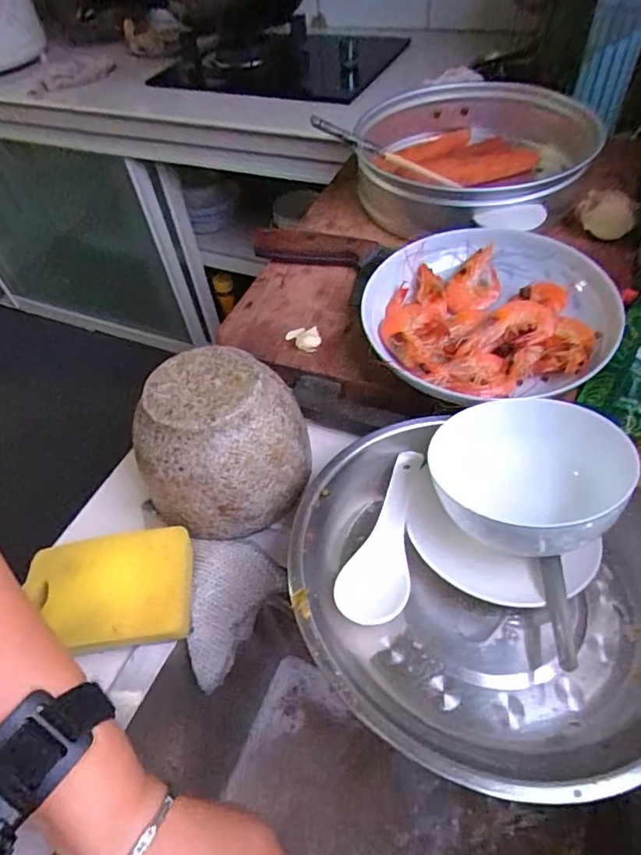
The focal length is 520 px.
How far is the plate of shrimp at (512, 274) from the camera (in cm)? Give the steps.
Edges: (361, 316), (624, 316)
Real size: about 21.5 cm
Apparent size = 624 - 361 = 263 px
Distance from the camera = focal length * real size / apparent size = 520 * 21.5 / 263 = 42.5 cm
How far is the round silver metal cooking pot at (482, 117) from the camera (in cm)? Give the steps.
Edges: (356, 184), (604, 126)
Real size: about 27.9 cm
Apparent size = sqrt((604 - 356)^2 + (184 - 126)^2) = 255 px
Distance from the camera = focal length * real size / apparent size = 520 * 27.9 / 255 = 56.9 cm
